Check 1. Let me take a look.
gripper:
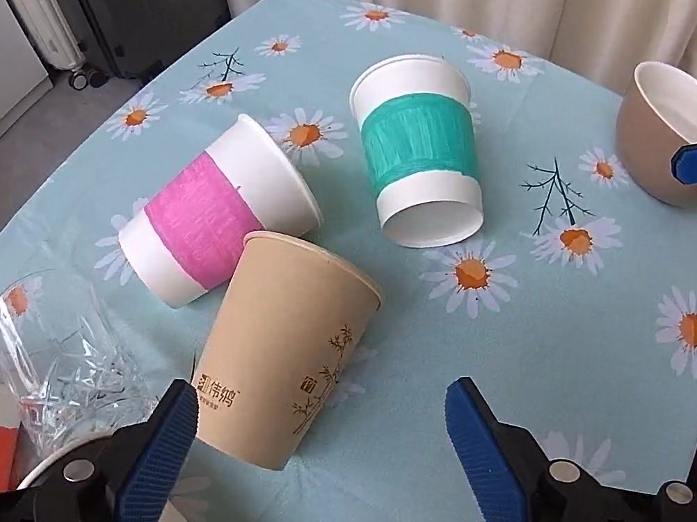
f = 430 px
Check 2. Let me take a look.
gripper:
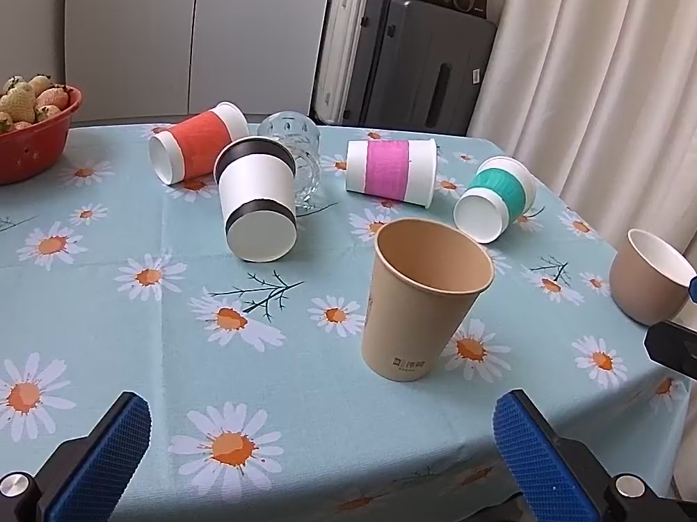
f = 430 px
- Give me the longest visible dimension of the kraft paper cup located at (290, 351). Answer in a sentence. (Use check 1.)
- The actual length of the kraft paper cup located at (290, 351) is close to 8.9 cm.
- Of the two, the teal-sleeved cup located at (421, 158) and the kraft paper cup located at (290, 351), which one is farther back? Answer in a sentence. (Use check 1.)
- Out of the teal-sleeved cup located at (421, 158) and the kraft paper cup located at (290, 351), the one further from the camera is the teal-sleeved cup.
